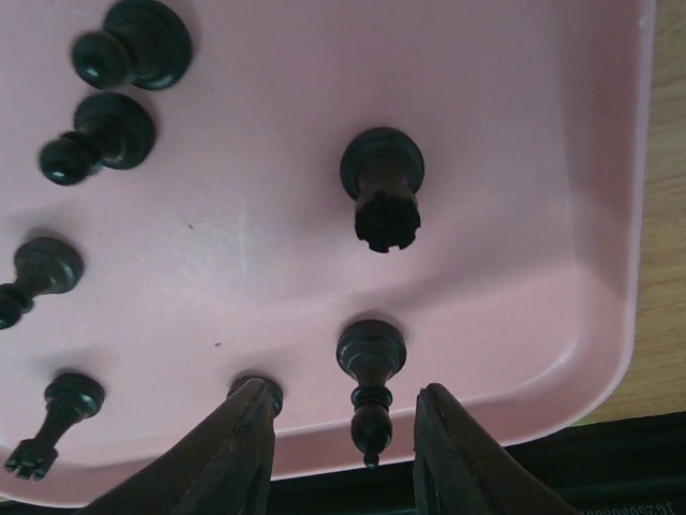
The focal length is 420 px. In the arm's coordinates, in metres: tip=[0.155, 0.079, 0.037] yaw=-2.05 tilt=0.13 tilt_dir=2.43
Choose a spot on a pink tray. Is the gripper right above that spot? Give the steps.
Pink tray: at (225, 244)
Going straight down, the gripper lands at: (351, 338)
Offset right in the image ≈ -0.032 m
Offset up in the image ≈ 0.026 m
Image right, in the arm's axes = (cos(yaw), sin(yaw)) = (cos(-2.05), sin(-2.05)) = (-0.461, -0.887)
Image up, in the arm's axes = (-sin(yaw), cos(yaw)) = (0.887, -0.461)
Move = offset right * image right + offset up * image up = -0.032 * (-0.461, -0.887) + 0.026 * (0.887, -0.461) = (0.038, 0.016) m
New position = tip + move = (0.155, 0.079) + (0.038, 0.016) = (0.193, 0.095) m
Length of the move = sqrt(0.038^2 + 0.016^2) = 0.041 m
Lined up (within 0.02 m)? 0.041 >= 0.02, so no
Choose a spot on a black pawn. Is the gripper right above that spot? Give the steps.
Black pawn: at (113, 134)
Going straight down, the gripper lands at: (351, 338)
Offset right in the image ≈ -0.047 m
Offset up in the image ≈ 0.056 m
Image right, in the arm's axes = (cos(yaw), sin(yaw)) = (cos(-2.05), sin(-2.05)) = (-0.461, -0.887)
Image up, in the arm's axes = (-sin(yaw), cos(yaw)) = (0.887, -0.461)
Move = offset right * image right + offset up * image up = -0.047 * (-0.461, -0.887) + 0.056 * (0.887, -0.461) = (0.071, 0.016) m
New position = tip + move = (0.155, 0.079) + (0.071, 0.016) = (0.226, 0.095) m
Length of the move = sqrt(0.071^2 + 0.016^2) = 0.073 m
Lined up (within 0.02 m)? 0.073 >= 0.02, so no
